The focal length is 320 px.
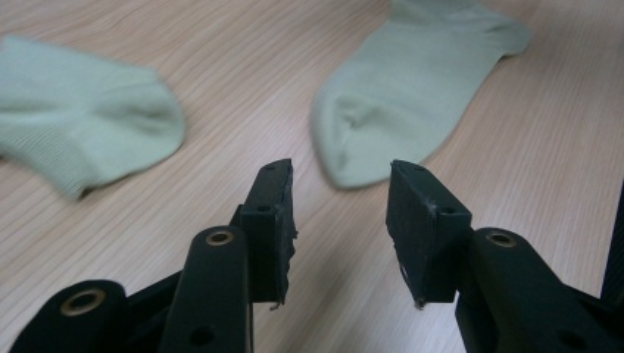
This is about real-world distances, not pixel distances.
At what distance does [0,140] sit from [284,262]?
6.36 inches

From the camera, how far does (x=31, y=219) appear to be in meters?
0.140

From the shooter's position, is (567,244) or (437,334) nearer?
(437,334)

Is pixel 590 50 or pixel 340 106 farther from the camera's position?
pixel 590 50

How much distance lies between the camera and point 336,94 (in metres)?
0.183

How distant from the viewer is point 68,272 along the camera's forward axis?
128 mm

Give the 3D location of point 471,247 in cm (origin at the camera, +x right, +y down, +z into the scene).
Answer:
(3.5, 1.6, 7.0)

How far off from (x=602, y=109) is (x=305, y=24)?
19.3 centimetres

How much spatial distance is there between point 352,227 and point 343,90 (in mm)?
84

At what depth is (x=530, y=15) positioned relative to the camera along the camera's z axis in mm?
241

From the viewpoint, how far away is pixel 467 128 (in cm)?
17.8

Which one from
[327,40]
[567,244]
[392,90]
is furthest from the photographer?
[327,40]

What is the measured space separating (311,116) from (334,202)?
0.053 meters

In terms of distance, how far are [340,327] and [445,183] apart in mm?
85

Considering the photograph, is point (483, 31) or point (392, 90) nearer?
point (392, 90)

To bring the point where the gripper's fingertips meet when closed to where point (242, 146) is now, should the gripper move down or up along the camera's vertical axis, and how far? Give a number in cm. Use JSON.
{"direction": "up", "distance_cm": 2.3}

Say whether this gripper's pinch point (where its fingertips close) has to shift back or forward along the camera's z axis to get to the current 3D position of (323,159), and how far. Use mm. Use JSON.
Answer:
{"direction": "forward", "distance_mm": 47}

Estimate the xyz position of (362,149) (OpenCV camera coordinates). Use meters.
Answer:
(0.026, -0.014, 0.166)

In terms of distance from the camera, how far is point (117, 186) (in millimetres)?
150

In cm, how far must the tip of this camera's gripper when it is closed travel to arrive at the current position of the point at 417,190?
3.5

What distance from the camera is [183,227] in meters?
0.141

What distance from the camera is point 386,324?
0.123 meters

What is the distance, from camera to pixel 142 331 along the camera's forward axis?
61 mm

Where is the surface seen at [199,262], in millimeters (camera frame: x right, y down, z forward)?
(-22, 17, 63)

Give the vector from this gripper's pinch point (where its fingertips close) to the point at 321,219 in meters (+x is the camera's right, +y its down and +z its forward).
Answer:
(-0.005, 0.012, 0.032)

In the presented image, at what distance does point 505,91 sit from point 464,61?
0.033 metres

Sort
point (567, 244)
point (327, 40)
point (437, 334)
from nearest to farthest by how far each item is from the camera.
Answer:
point (437, 334) < point (567, 244) < point (327, 40)
